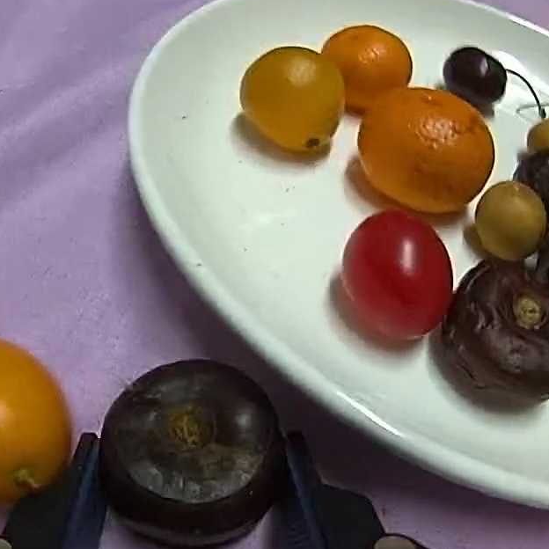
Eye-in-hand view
**Question:** If this photo were placed immediately to the right of another photo, would the red cherry tomato located at 396,272 be closer to the join than to this photo's outer edge?
**Answer:** no

**Question:** Pulling a string tight with the dark brown fruit located at 191,442 as the anchor and the red cherry tomato located at 396,272 as the far end, which way does it stretch in the image, left or right?
**Answer:** right

